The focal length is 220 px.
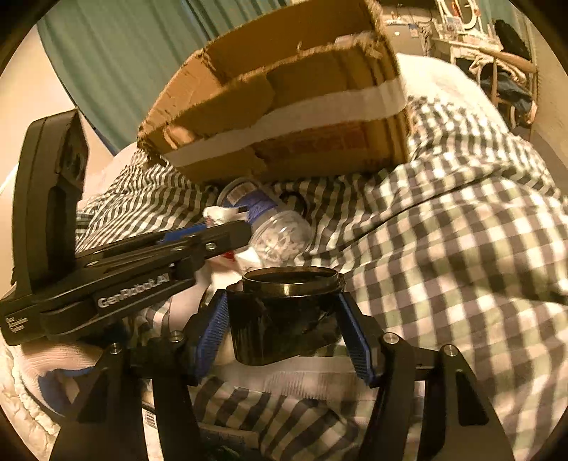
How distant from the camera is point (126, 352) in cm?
6.1

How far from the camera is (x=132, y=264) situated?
70mm

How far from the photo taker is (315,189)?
0.218 m

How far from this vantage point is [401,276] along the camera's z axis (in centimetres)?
12.0

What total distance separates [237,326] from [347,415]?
0.086 meters

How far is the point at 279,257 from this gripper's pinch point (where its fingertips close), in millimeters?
59

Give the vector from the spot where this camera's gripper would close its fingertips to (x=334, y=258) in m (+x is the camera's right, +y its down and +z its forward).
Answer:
(0.042, -0.019, 0.051)

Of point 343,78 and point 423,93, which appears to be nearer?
point 343,78

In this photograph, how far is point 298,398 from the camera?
113mm

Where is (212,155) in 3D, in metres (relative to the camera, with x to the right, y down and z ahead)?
(-0.070, -0.081, 0.196)

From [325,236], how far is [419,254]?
0.296 ft

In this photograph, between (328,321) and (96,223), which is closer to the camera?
(328,321)

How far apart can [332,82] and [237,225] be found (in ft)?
0.362

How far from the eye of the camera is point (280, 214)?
18.8 centimetres

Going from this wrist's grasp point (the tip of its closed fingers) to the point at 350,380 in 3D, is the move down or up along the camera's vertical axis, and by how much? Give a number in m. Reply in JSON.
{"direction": "down", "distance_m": 0.048}

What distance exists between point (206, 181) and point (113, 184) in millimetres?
386

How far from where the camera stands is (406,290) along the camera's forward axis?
115mm

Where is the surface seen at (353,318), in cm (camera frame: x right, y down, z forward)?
(3.0, 3.5, 8.7)

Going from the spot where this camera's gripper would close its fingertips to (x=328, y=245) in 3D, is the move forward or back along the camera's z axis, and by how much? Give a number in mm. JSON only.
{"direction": "forward", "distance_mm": 57}

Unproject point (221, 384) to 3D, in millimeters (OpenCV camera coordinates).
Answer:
(-48, 112, 135)

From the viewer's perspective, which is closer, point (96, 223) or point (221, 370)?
point (221, 370)

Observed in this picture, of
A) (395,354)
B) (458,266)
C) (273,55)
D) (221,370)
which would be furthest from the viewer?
(273,55)

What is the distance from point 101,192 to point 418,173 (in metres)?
0.691

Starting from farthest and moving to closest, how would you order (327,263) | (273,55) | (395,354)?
(273,55)
(327,263)
(395,354)

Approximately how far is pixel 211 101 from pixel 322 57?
0.261 feet

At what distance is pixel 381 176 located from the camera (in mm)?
178

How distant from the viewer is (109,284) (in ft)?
0.197
